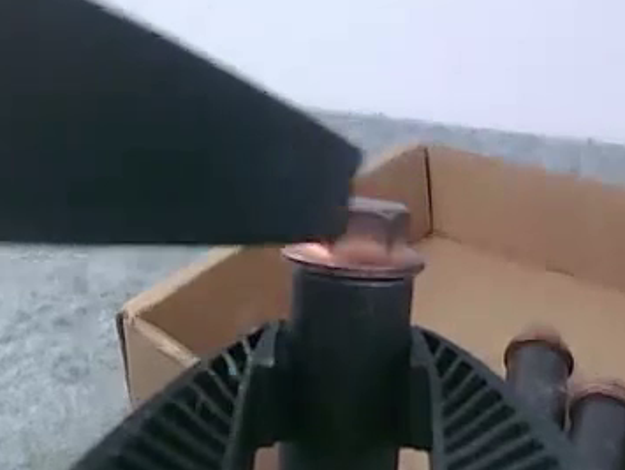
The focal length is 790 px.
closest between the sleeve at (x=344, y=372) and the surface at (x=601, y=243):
The sleeve at (x=344, y=372).
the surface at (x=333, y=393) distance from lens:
11.6 centimeters.
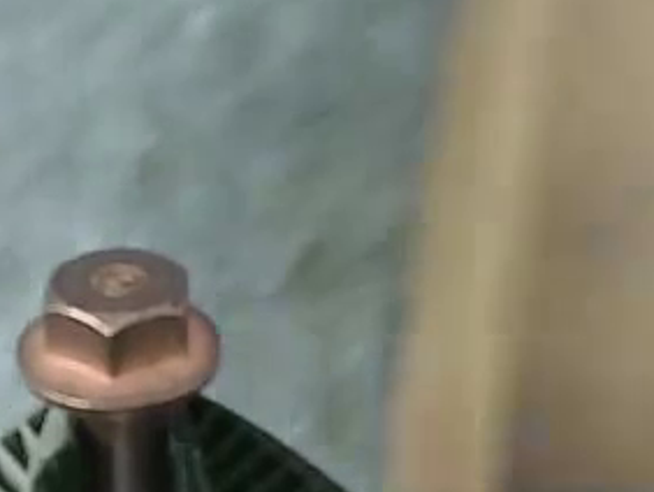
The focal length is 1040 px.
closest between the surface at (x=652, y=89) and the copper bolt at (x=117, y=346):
The copper bolt at (x=117, y=346).
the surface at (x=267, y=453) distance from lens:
10.6 centimeters.
